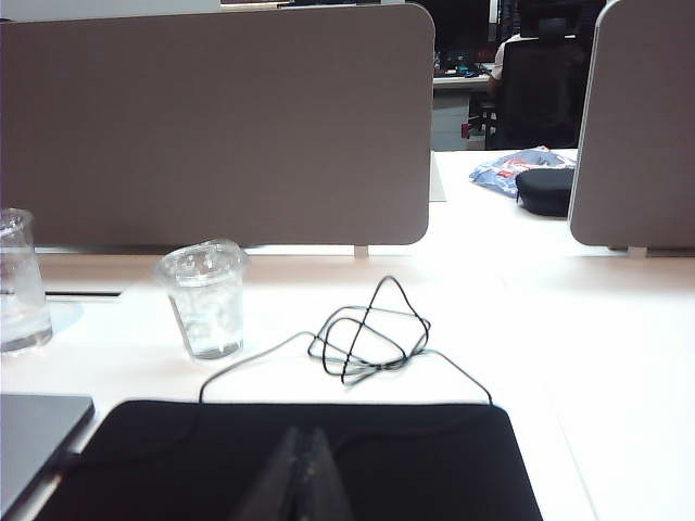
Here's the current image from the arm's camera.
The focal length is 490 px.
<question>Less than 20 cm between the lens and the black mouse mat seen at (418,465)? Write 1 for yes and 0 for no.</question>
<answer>0</answer>
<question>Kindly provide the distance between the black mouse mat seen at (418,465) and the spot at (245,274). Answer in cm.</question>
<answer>42.0 cm.</answer>
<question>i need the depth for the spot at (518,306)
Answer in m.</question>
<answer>0.611 m.</answer>
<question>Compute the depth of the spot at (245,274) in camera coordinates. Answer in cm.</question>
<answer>72.4 cm.</answer>
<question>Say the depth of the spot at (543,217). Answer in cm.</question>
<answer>89.2 cm.</answer>
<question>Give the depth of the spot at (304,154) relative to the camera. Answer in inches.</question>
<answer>27.1 in.</answer>
